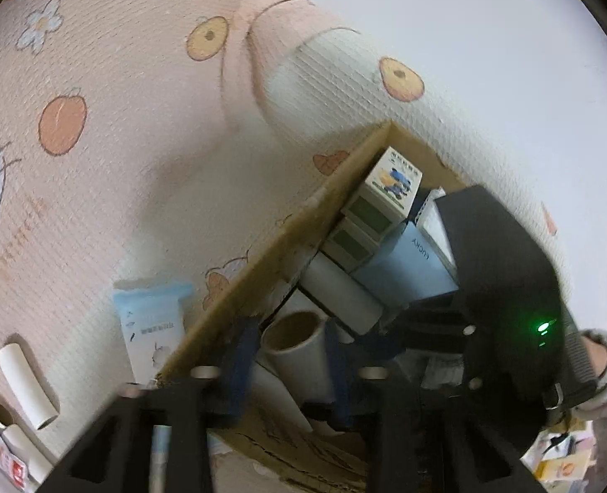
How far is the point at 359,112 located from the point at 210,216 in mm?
226

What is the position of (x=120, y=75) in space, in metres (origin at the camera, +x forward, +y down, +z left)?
(0.181, -0.194, 0.200)

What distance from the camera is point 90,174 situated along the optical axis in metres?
0.211

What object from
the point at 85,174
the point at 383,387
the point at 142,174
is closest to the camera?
the point at 383,387

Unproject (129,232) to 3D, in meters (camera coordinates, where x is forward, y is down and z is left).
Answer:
(0.266, -0.020, 0.216)

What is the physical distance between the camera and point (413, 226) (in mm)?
215

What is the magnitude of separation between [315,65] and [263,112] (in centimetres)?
10.9

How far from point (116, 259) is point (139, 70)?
229 mm

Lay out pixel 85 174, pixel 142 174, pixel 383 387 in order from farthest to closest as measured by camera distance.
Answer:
1. pixel 142 174
2. pixel 85 174
3. pixel 383 387

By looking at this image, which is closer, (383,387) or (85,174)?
(383,387)

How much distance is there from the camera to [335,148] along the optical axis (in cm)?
30.9

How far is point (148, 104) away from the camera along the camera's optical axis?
0.231m

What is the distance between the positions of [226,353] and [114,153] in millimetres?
282

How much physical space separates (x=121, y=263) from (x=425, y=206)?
0.344m

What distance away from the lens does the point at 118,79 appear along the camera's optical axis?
0.182m

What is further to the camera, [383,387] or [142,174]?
[142,174]

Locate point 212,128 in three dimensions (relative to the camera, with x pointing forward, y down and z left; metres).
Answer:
(0.310, -0.164, 0.124)

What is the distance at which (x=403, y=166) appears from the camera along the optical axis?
0.237m

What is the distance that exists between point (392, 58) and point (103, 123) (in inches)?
12.75

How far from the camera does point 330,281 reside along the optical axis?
273mm

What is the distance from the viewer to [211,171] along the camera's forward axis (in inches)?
12.70

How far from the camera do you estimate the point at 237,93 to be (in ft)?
0.983

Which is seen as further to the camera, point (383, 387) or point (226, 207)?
point (226, 207)
